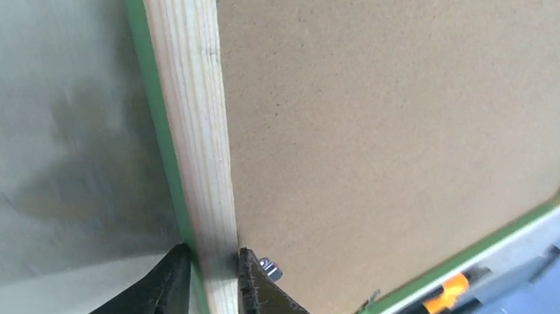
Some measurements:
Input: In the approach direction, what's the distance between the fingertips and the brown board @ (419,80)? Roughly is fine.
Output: Approx. 5 cm.
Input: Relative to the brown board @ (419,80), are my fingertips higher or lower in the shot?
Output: Lower.
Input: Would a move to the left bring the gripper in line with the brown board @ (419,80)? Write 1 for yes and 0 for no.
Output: 0
